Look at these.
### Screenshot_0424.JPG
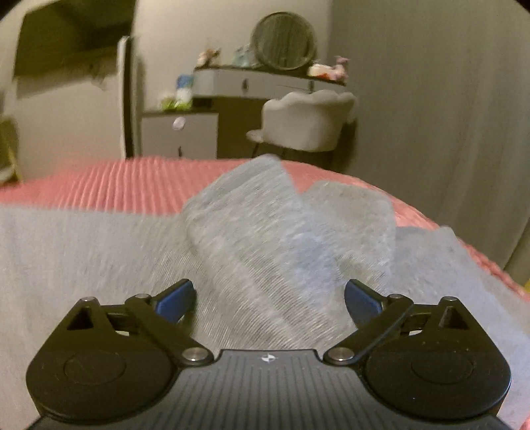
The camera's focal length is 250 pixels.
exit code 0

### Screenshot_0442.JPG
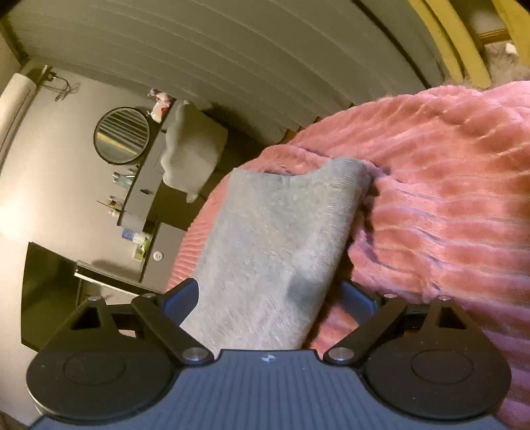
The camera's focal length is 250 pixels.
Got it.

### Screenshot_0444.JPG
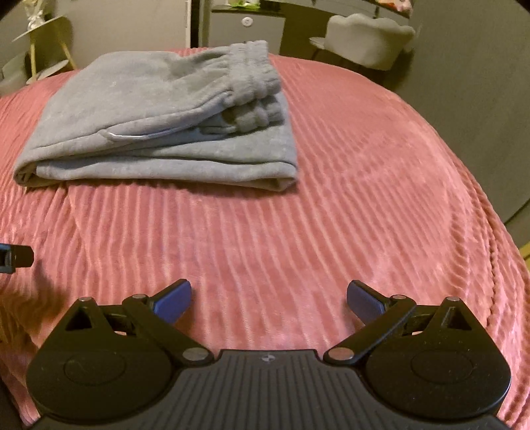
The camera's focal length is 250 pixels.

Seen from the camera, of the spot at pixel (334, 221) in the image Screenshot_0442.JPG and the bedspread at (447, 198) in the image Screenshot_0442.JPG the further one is the spot at pixel (334, 221) in the image Screenshot_0442.JPG.
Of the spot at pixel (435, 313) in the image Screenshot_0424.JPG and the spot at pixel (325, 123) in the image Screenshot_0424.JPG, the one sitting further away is the spot at pixel (325, 123) in the image Screenshot_0424.JPG.
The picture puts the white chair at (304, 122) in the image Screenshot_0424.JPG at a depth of 1.06 meters.
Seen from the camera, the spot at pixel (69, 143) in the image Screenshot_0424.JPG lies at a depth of 1.21 meters.
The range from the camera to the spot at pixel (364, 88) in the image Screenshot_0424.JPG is 1.15 meters.
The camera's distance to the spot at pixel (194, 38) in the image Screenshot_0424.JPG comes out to 1.14 meters.
